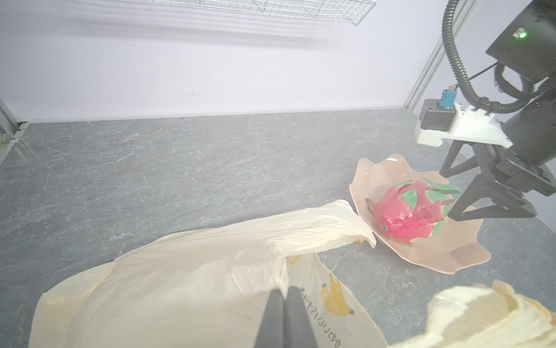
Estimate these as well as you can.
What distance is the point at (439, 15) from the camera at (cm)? roughly 68.8 cm
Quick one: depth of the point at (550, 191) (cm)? roughly 24.0 cm
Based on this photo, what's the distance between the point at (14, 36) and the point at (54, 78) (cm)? roughly 8.0 cm
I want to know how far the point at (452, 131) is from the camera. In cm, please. roughly 26.9 cm
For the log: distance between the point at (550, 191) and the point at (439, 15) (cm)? roughly 68.0 cm
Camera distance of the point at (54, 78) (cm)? roughly 49.7 cm
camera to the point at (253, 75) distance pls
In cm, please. roughly 62.8 cm
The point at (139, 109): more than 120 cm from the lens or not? no
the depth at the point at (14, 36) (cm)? roughly 43.9 cm
